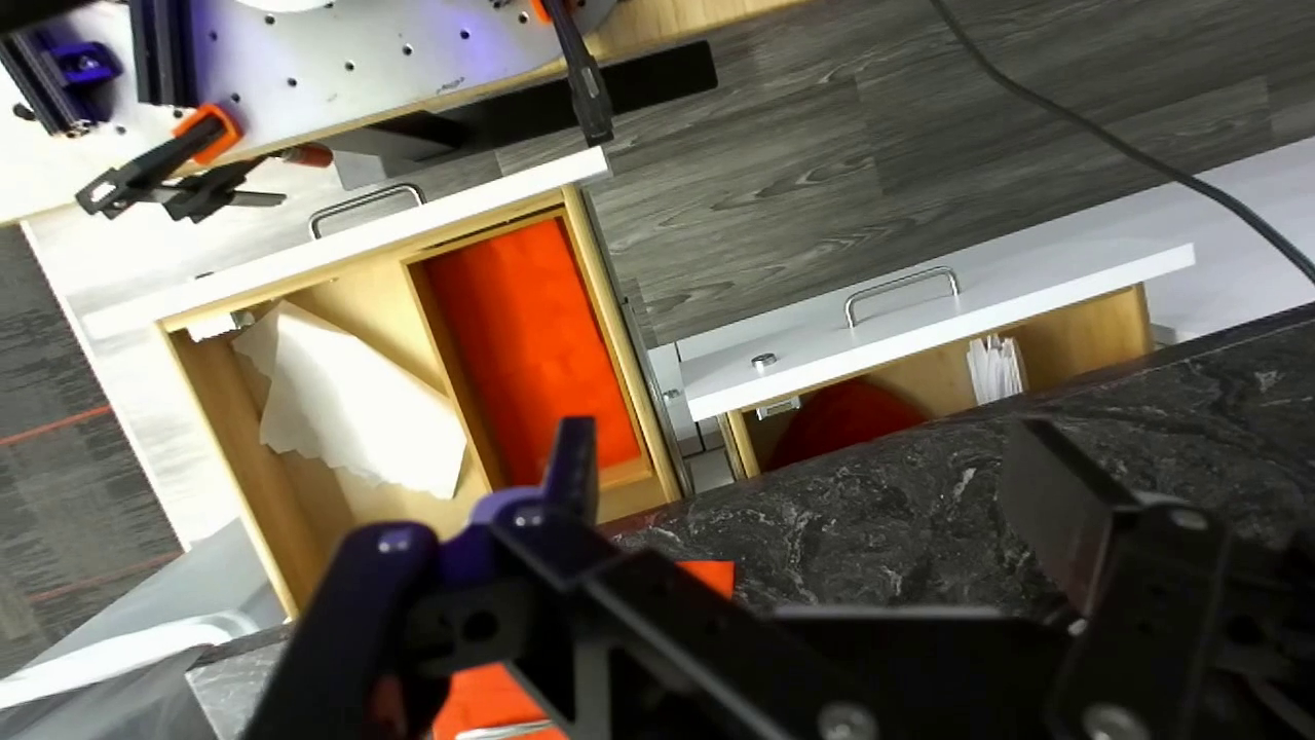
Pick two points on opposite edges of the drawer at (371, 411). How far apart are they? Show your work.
Actual span ≈ 39.0 cm
Opposite edges: (225, 460), (625, 327)
Span in pixels = √((625 - 225)² + (460 - 327)²) = 422 px
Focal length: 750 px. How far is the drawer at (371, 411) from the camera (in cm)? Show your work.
Depth = focal length · actual span / span in pixels = 750 · 39.0 / 422 = 69.3 cm
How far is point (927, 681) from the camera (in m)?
0.086
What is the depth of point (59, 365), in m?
1.459
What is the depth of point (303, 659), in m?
0.086
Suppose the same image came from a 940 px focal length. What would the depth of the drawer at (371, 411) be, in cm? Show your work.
Depth = focal length · actual span / span in pixels = 940 · 39.0 / 422 = 86.9 cm
